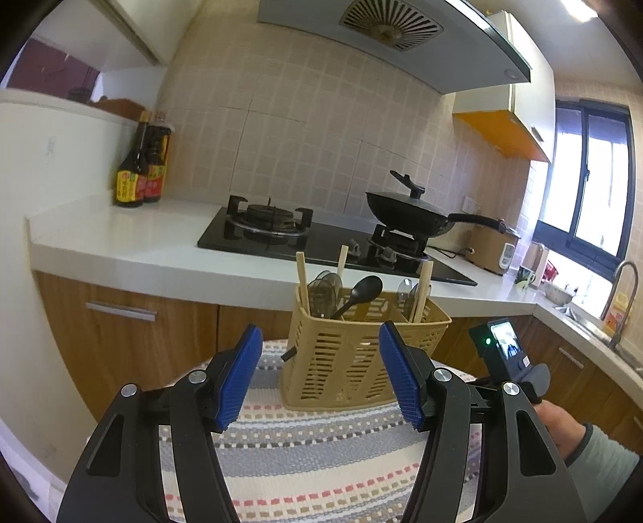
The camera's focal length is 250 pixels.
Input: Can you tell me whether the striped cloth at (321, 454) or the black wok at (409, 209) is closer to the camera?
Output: striped cloth
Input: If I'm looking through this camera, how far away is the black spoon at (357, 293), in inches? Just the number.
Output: 11.1
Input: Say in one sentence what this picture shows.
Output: A gripper with blue pads is held in a kitchen, facing a tan basket of utensils on a striped cloth, with a stove and counter behind it.
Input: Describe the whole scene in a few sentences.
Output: This is a kitchen with a white counter, wooden cabinets, tiled walls and a black gas stove with a dark pan on it. Dark bottles stand at the left end of the counter, and there is a window above the sink area on the right. In front, a tan plastic basket of cooking utensils sits on a striped cloth, and a black gripper with blue pads reaches in from the bottom.
